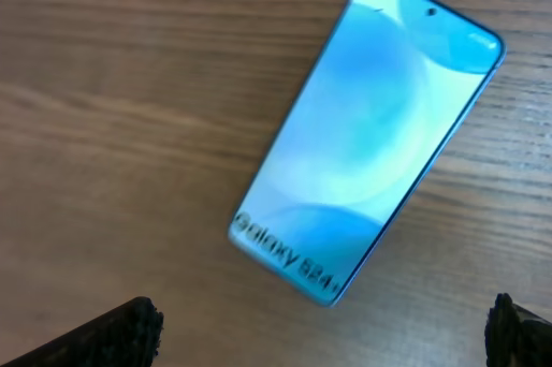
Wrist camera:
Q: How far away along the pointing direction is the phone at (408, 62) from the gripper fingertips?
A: 103mm along the approach axis.
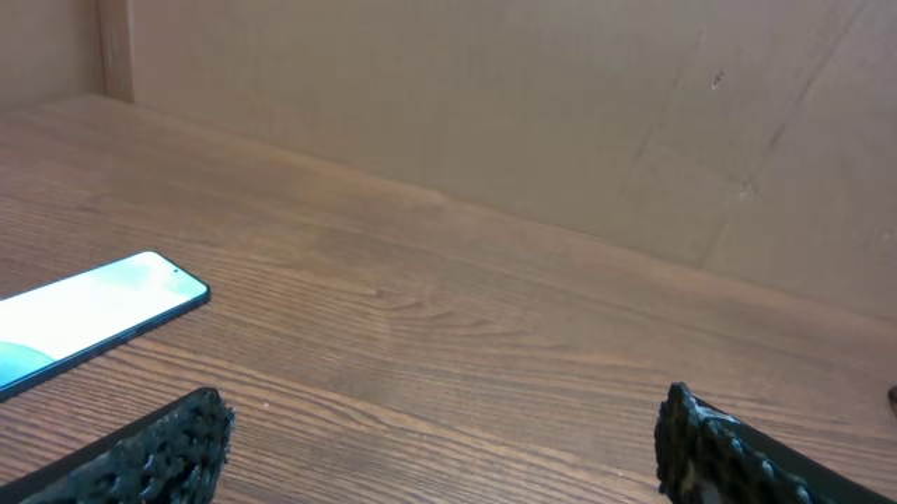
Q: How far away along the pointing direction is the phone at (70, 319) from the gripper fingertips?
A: 166mm along the approach axis.
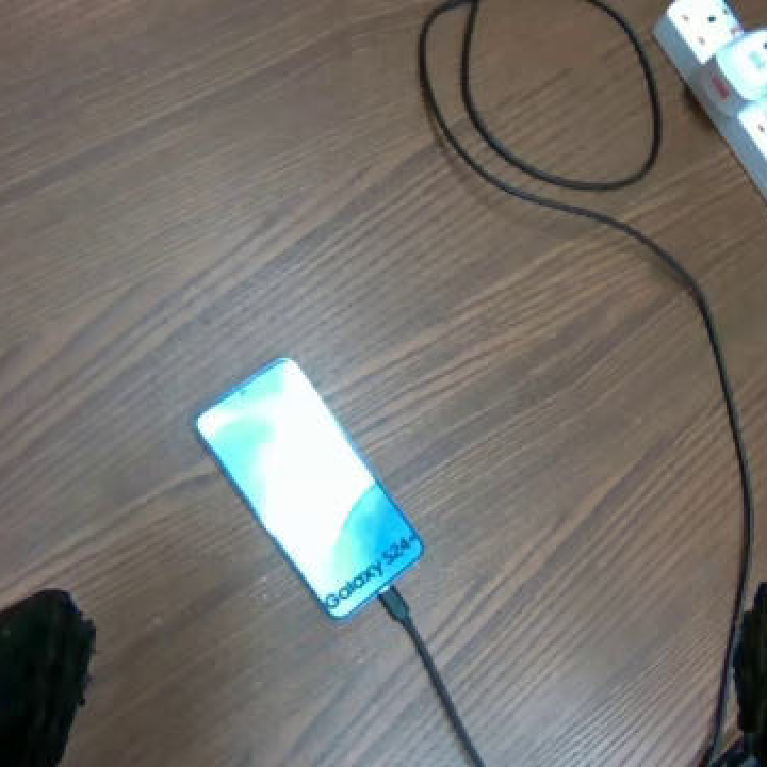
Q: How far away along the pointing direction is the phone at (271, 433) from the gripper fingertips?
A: 313mm along the approach axis.
